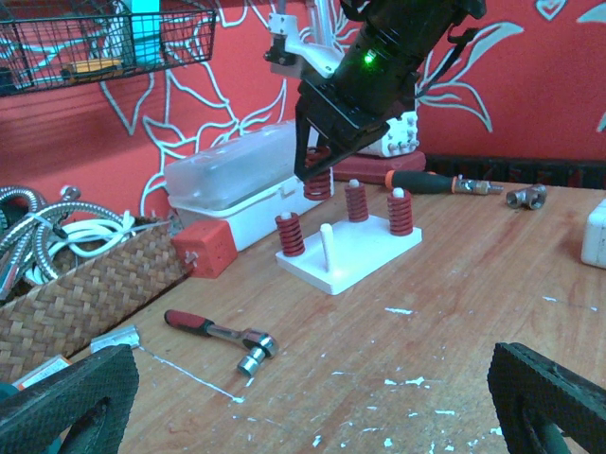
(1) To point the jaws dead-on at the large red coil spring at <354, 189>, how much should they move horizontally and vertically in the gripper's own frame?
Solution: right 2.3 in and down 3.9 in
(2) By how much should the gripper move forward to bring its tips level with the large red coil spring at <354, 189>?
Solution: 16.6 in
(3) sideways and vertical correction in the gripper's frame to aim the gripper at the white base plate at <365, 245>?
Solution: right 2.6 in and down 5.9 in
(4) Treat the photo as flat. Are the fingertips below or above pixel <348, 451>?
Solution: above
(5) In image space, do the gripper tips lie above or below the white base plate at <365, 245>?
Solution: below
